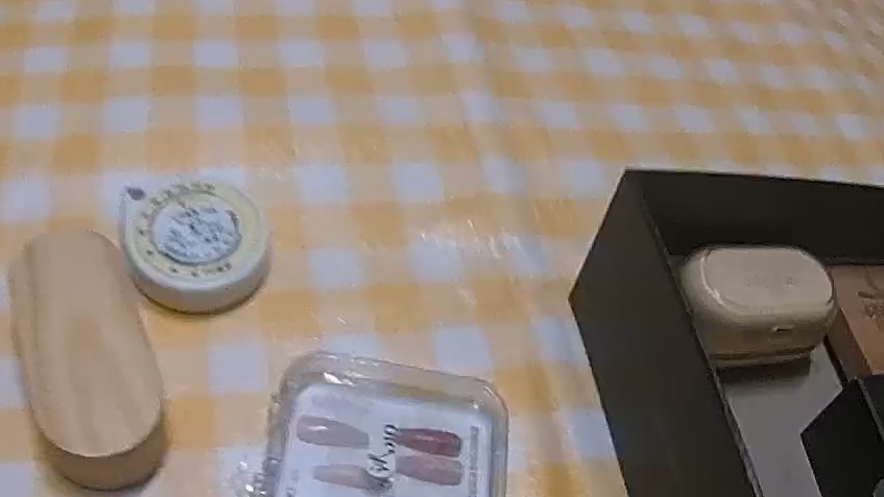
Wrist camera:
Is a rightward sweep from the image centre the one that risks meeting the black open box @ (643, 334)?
yes
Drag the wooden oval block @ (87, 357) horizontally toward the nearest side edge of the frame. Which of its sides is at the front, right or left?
left
